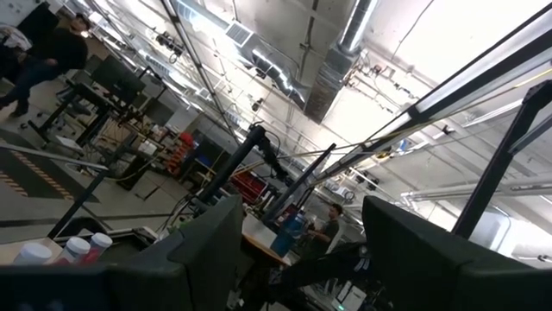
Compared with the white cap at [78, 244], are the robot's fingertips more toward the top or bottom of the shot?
The robot's fingertips are closer to the top edge than the white cap at [78, 244].
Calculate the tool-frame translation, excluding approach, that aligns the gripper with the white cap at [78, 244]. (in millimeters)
You'd move 263 millimeters to the left and 166 millimeters down.
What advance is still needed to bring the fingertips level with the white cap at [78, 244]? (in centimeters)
19.2 centimeters forward.
